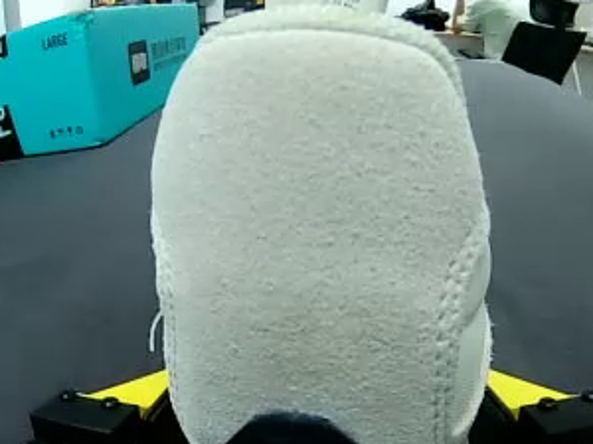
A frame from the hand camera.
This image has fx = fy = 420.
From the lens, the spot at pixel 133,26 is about 47.4 centimeters away.
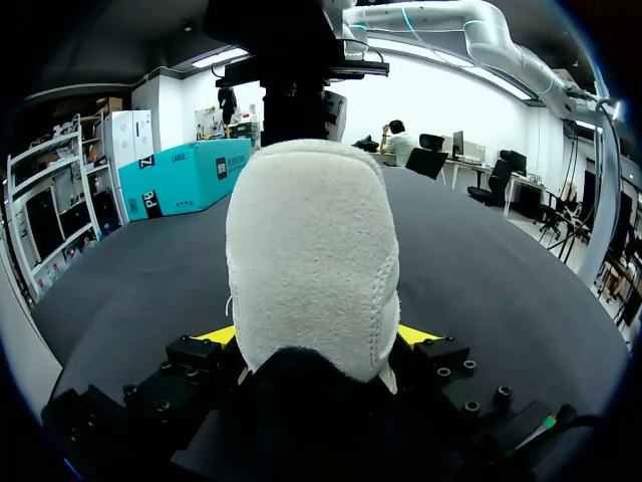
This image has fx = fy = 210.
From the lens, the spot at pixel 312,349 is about 6.4 centimeters away.
